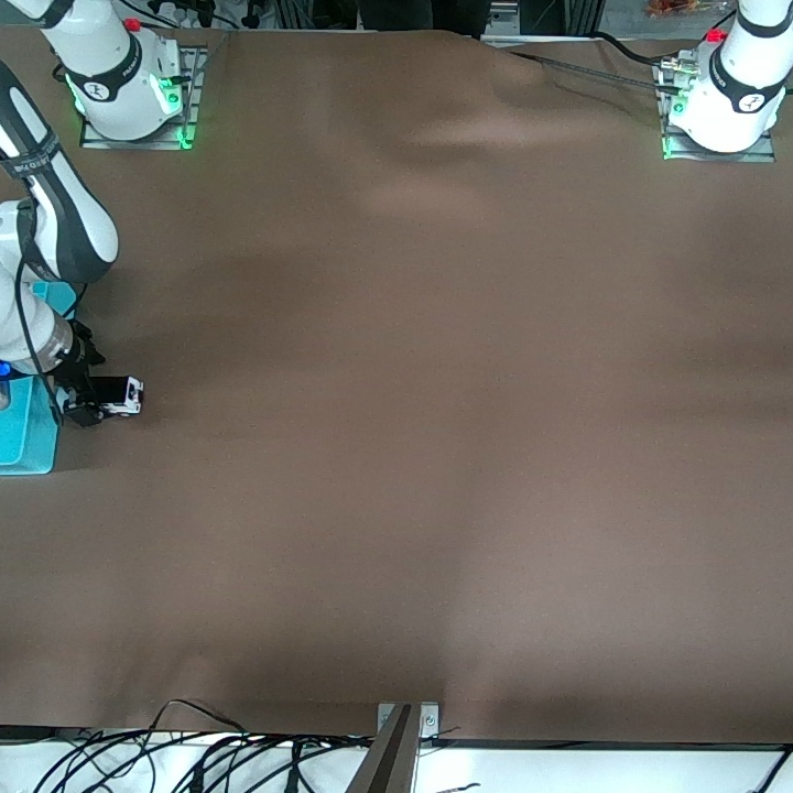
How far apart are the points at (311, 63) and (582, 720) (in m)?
1.17
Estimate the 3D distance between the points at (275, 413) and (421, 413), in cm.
22.2
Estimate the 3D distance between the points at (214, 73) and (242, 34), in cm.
10.2
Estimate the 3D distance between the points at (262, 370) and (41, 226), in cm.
39.5
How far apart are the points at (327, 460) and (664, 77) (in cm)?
89.7
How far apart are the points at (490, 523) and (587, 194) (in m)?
0.58
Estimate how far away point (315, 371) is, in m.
1.12
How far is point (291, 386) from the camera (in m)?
1.11
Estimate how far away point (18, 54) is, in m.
1.32
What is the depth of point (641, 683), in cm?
97.5
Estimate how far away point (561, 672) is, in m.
0.98
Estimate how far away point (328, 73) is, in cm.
128.6
